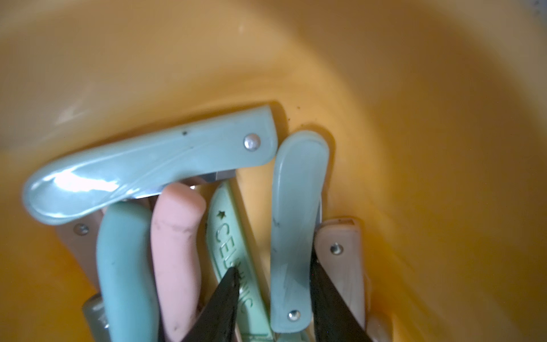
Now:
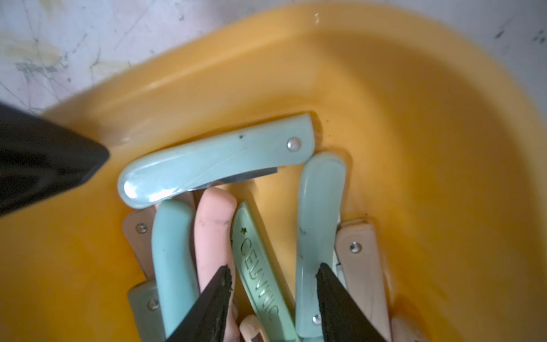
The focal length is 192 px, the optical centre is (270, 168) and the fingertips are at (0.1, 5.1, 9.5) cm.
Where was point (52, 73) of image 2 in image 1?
out of view
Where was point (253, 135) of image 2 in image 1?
[200, 132]
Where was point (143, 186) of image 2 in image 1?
[58, 198]
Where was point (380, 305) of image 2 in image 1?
[358, 307]
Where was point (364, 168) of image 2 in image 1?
[342, 162]
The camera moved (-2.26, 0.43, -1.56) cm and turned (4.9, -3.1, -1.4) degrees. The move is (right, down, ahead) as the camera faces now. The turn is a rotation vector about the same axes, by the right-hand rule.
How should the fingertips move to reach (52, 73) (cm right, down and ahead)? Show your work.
Match in image 1: out of view, so can't triangulate
Estimated depth ≈ 11.3 cm
Right of the camera ≈ -12.9 cm
Down from the camera ≈ -5.2 cm
From the fingertips = (right, down, depth) − fingertips = (-12.9, -5.2, 11.3) − (0.1, 5.1, 9.5) = (-13.0, -10.3, 1.8) cm
Between the fingers? no
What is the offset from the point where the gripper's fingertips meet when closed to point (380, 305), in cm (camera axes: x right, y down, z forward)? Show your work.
Match in image 1: (358, 307)
Lens distortion: small
Without the rotation = (358, 307) rotated by (-4.9, 3.1, 1.4) degrees = (374, 341)
Parallax in y = 341 − 305 = 36 px
Pixels from centre = 341 − 168 = 173 px
Depth = (focal length × move down − pixels from centre × move ahead) ÷ parallax = (192 × 0.43 − 173 × (-1.56)) ÷ 36 = (82.56 − (-269.88)) ÷ 36 = 352.44 ÷ 36 = 9.8 cm
Right of the camera ≈ 5.6 cm
Down from the camera ≈ 6.5 cm
From the fingertips = (right, down, depth) − fingertips = (5.6, 6.5, 9.8) − (0.1, 5.1, 9.5) = (5.5, 1.4, 0.3) cm
Between the fingers? no
